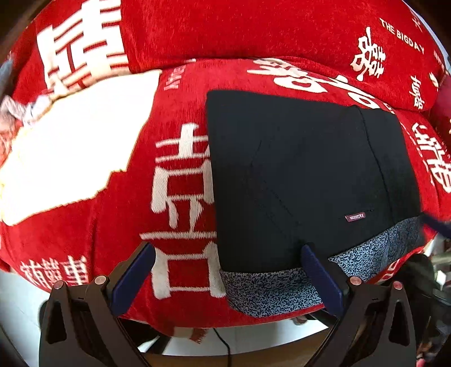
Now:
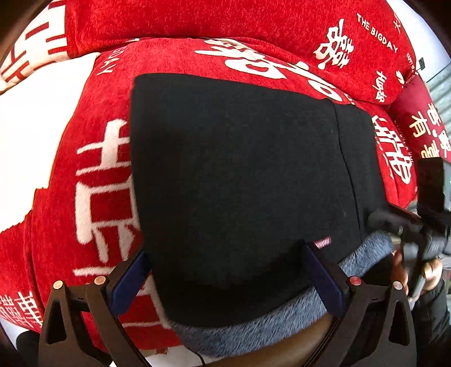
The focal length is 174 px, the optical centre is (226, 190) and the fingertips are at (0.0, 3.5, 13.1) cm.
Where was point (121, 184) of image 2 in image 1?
[196, 169]
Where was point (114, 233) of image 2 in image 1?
[186, 205]
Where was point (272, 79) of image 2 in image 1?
[315, 93]
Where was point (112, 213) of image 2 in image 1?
[186, 190]
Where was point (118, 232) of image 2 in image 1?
[189, 204]
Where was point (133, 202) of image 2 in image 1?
[206, 184]
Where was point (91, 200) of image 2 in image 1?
[168, 180]
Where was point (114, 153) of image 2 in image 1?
[189, 147]
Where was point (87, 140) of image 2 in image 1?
[165, 137]
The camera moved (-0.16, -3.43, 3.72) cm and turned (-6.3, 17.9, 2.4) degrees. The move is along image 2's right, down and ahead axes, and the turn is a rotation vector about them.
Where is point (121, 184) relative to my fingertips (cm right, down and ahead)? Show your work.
Match in image 1: (196, 169)
Lens distortion: significant, but it mostly cancels in the depth
With the camera's turn undone = (196, 169) rotated by (6.3, -17.9, -2.4) degrees = (132, 148)
Parallax in y = 148 - 184 = -36 px
Pixels from centre = 148 - 190 = -42 px
Depth = (focal length * move down - pixels from centre * move ahead) / parallax = (174 * (-3.43) - (-42) * 3.72) / (-36) = (-596.82 - (-156.24)) / (-36) = -440.58 / (-36) = 12.2 cm
Right of the camera ≈ -8.4 cm
Down from the camera ≈ -0.5 cm
Offset = (right, down, depth) - fingertips = (-8.4, -0.5, 12.2) - (0.0, 3.5, 13.1) = (-8.4, -4.0, -0.9) cm
Between the fingers? no
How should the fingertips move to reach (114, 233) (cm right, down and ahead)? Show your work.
Match in image 1: (186, 205)
Lens distortion: too large to triangulate
Depth by eye ≈ 11.4 cm
Right of the camera ≈ -8.9 cm
Down from the camera ≈ 3.4 cm
Offset = (right, down, depth) - fingertips = (-8.9, 3.4, 11.4) - (0.0, 3.5, 13.1) = (-8.9, -0.1, -1.7) cm
Between the fingers? no
